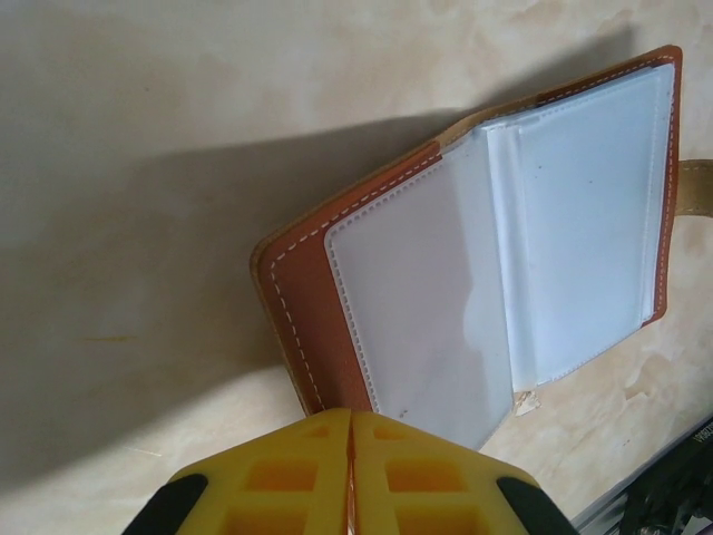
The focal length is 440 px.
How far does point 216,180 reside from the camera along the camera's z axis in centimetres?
9.0

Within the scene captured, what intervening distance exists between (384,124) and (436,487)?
8.0cm

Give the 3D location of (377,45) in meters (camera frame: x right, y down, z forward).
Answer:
(0.006, -0.052, 0.100)

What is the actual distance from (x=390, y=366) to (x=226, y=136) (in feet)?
0.213

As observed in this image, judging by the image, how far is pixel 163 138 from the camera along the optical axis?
82 mm

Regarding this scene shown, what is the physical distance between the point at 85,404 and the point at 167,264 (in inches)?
1.30

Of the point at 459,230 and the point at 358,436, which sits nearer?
the point at 358,436

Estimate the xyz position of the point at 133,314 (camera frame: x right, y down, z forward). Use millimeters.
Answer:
(-44, 9, 89)

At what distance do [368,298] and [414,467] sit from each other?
40mm

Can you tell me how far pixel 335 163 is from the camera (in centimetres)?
10.3

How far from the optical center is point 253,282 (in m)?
0.091

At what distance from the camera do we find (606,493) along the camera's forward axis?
0.261 meters

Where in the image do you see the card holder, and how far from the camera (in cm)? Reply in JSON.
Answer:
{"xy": [301, 323], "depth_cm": 9.0}

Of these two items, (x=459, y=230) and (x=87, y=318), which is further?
(x=459, y=230)

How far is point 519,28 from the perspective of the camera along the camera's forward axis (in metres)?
0.121

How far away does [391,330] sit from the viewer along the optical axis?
10.7 cm

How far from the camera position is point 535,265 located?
13.8 cm

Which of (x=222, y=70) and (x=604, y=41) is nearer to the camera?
(x=222, y=70)
